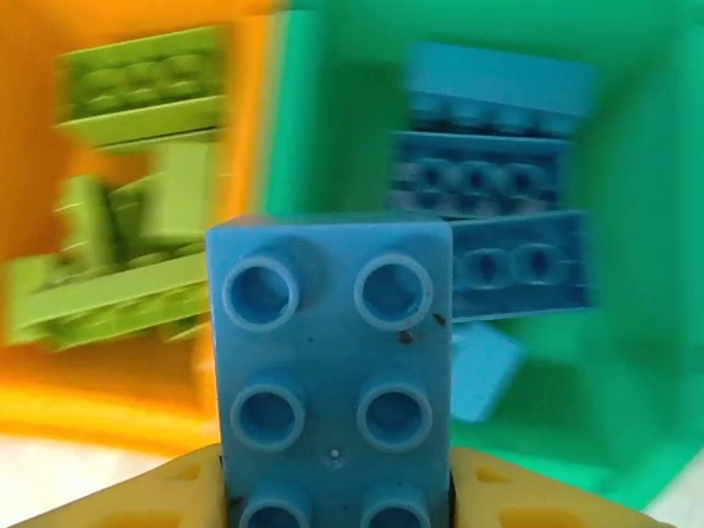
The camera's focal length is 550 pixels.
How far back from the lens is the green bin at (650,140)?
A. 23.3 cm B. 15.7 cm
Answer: B
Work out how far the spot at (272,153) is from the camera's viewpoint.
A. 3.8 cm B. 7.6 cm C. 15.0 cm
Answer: C
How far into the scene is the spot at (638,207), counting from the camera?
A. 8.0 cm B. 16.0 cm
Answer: B
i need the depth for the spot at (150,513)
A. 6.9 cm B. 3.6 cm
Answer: A
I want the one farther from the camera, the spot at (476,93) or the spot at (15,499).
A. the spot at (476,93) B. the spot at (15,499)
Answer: B
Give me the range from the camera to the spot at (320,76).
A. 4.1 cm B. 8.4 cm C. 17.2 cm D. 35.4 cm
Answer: C
